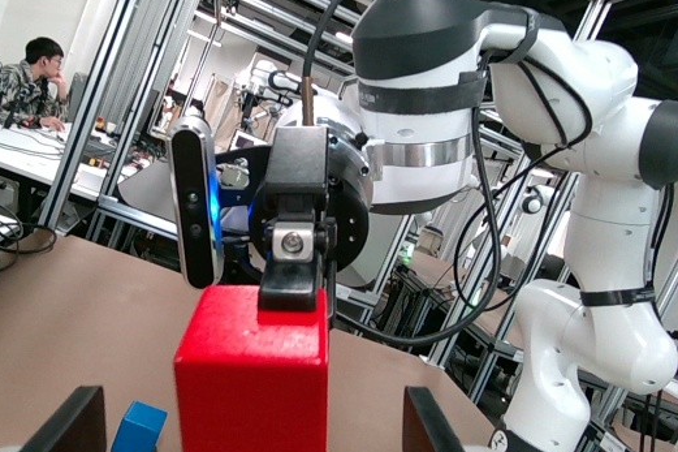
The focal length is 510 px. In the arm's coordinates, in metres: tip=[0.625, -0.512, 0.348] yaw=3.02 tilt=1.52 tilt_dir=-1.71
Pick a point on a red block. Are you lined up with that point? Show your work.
Red block: at (250, 366)
Spot straight below the gripper: (256, 397)
Gap right in the image ≈ -0.006 m
Gap up in the image ≈ -0.003 m
Image right, in the arm's axes = (cos(yaw), sin(yaw)) = (cos(3.02), sin(3.02)) = (-0.993, 0.121)
Image up, in the arm's axes = (-sin(yaw), cos(yaw)) = (-0.121, -0.993)
Move = gap right · image right + gap up · image up = -0.006 · (-0.993, 0.121) + (-0.003) · (-0.121, -0.993) = (0.006, 0.002) m
New position = tip + move = (0.625, -0.512) + (0.006, 0.002) = (0.631, -0.510) m
Length of the move = √(0.006² + 0.002²) = 0.006 m
Lined up (within 0.02 m)? 0.006 < 0.02, so yes
